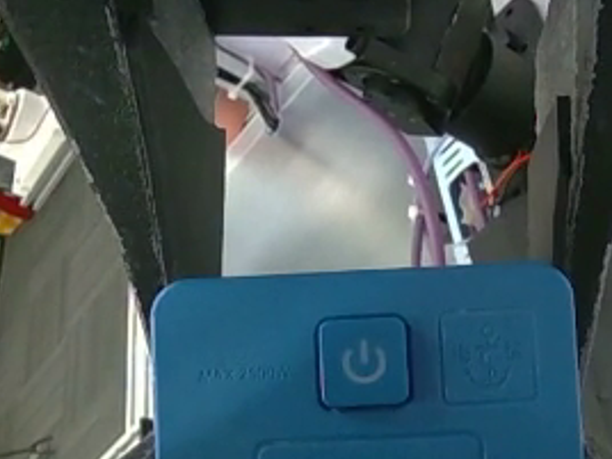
The Euclidean distance from the surface at <286, 179> to the surface at <476, 26> measures 359 mm.
Relative to the camera, the surface at <476, 26> sits at a depth of 492 mm.
In terms of distance to the camera, between the surface at <300, 309> and the surface at <115, 329> the larger belongs to the surface at <115, 329>.
The distance from the camera to the surface at <412, 282> is 123 mm.
By my estimate, the surface at <167, 110> is 144 mm from the camera.
Of the surface at <357, 425> and the surface at <286, 179>, the one farther from the camera is the surface at <286, 179>.
